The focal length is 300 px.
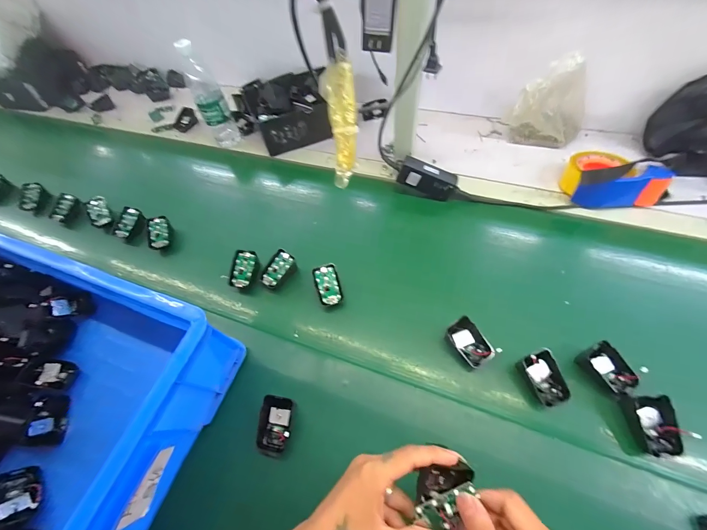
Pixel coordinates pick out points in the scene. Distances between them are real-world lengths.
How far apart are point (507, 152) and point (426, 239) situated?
261 mm

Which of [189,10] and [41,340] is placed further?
[189,10]

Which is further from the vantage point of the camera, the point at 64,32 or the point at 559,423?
the point at 64,32

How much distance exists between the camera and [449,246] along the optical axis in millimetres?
738

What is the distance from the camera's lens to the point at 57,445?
0.452 metres

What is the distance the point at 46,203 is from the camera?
0.771 metres

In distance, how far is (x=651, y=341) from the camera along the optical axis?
1.040 metres

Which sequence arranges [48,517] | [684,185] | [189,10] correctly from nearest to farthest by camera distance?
[48,517] < [684,185] < [189,10]

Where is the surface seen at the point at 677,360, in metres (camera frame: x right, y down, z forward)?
(1.055, 0.310, 0.988)

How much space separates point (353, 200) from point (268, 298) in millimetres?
288

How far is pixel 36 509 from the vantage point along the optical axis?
1.319ft

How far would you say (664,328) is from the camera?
1010 mm

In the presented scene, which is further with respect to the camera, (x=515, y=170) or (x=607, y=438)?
(x=515, y=170)

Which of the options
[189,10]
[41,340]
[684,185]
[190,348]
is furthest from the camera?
[189,10]

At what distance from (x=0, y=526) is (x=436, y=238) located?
32.70 inches

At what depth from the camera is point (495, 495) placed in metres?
0.265

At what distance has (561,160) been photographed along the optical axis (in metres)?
0.657

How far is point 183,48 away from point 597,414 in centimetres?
96.6

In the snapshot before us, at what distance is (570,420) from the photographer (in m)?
0.398

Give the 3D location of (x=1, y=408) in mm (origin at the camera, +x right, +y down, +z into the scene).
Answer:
(-519, 211, 448)

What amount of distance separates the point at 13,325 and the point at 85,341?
0.126 meters

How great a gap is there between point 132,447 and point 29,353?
345 mm

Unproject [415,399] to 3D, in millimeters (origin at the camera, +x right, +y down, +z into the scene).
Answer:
(90, 194, 438)
